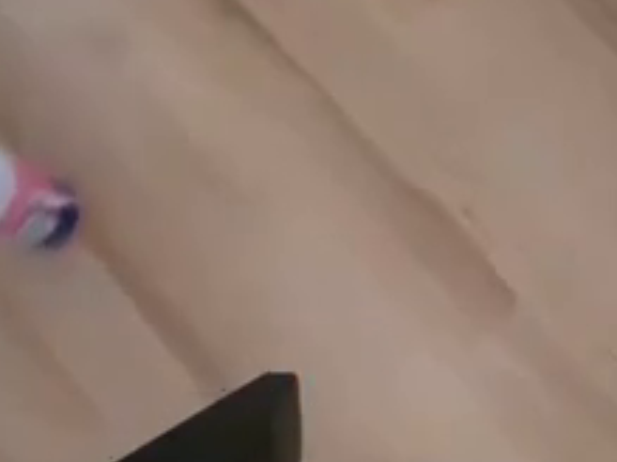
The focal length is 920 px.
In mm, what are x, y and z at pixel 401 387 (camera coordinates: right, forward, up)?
(44, 417, -72)

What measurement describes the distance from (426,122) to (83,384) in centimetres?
21.0

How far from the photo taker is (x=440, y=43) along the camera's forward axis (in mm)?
443

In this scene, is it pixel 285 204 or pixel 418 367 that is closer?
pixel 418 367

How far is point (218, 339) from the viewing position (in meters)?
0.448

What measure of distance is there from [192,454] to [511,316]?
342mm

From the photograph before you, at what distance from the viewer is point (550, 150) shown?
41.8 cm

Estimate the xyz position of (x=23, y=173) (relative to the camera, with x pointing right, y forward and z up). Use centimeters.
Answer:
(-12.5, 43.4, 2.6)

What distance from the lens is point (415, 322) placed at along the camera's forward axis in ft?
1.382

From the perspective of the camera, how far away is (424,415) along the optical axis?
1.351 ft

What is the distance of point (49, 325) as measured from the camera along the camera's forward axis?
1.559 feet

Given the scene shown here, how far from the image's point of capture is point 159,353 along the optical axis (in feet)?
1.494

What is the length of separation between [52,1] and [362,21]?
0.558ft

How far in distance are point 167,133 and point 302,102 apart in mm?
71

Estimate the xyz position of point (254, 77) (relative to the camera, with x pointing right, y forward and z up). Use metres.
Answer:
(-0.024, 0.468, 0.077)

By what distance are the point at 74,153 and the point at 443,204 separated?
19.3cm

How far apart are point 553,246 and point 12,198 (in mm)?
242

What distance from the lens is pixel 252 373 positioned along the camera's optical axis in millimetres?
440

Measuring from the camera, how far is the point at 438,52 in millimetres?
443
